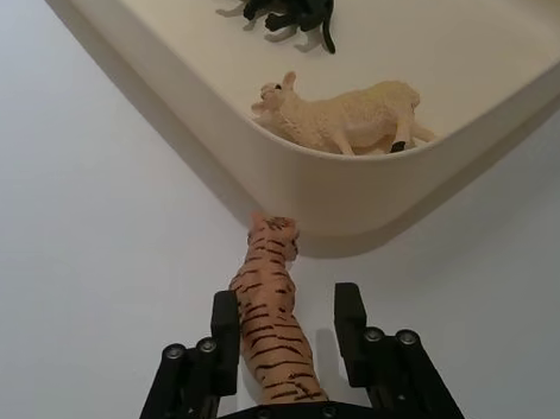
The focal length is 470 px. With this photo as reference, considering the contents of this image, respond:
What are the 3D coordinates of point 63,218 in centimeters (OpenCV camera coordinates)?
(-11.0, 0.5, 23.3)

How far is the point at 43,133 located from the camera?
25.6 centimetres

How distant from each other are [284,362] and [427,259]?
4.61 inches

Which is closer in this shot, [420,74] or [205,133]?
[205,133]

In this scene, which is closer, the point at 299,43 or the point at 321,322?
the point at 321,322

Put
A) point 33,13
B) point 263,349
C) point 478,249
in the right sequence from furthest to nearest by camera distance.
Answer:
point 33,13
point 478,249
point 263,349

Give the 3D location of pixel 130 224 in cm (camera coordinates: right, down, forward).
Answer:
(-7.7, 0.8, 23.6)

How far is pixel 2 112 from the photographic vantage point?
0.851 ft

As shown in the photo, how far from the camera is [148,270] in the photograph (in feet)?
0.742

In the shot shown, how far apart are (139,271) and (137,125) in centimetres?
8.9

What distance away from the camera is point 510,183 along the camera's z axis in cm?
27.2

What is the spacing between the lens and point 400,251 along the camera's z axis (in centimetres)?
24.4

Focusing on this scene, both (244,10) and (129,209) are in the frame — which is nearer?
(129,209)

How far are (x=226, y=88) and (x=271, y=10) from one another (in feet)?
0.254

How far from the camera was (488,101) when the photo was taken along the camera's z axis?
300 millimetres

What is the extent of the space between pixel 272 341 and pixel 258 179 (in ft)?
0.256

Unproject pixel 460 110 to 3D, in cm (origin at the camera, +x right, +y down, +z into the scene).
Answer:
(11.1, -6.1, 29.4)

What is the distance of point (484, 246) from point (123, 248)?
0.187 m

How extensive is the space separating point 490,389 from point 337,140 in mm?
138

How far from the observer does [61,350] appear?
0.667ft

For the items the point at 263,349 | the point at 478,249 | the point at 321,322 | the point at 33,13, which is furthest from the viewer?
the point at 33,13

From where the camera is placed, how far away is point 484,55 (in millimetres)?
319

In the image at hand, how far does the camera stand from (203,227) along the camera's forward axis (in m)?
0.241
